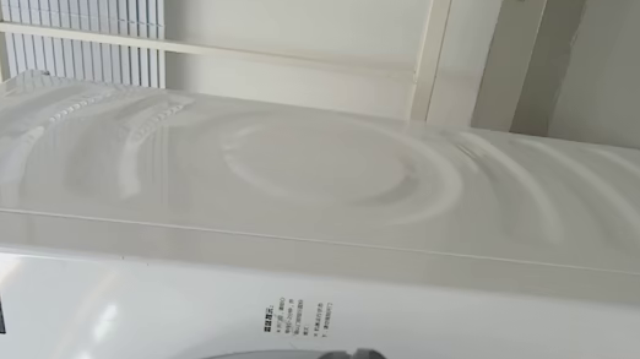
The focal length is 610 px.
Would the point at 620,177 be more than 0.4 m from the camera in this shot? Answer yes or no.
yes
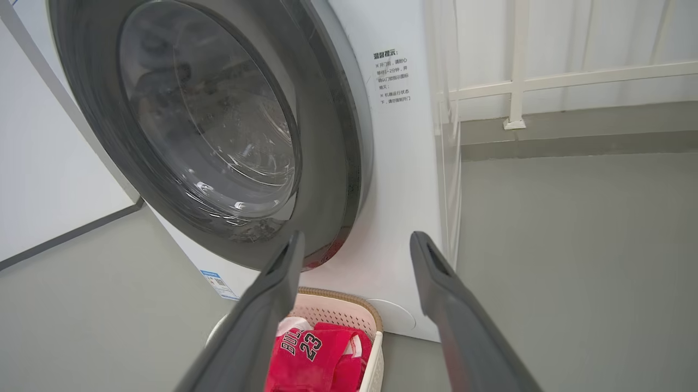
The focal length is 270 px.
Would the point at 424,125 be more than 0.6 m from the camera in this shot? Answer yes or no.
no
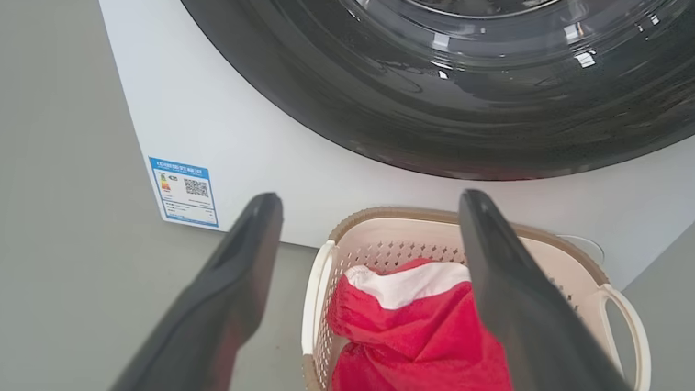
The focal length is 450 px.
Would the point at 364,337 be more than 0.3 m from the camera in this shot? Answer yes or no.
yes
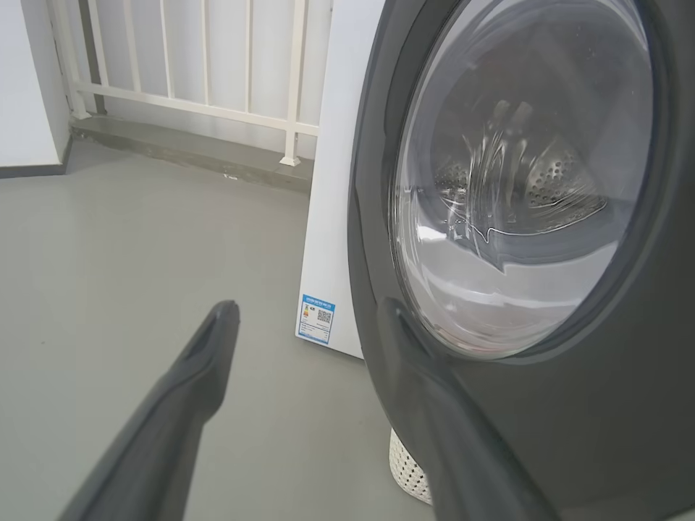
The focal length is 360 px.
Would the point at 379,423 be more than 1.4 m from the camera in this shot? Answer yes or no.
no
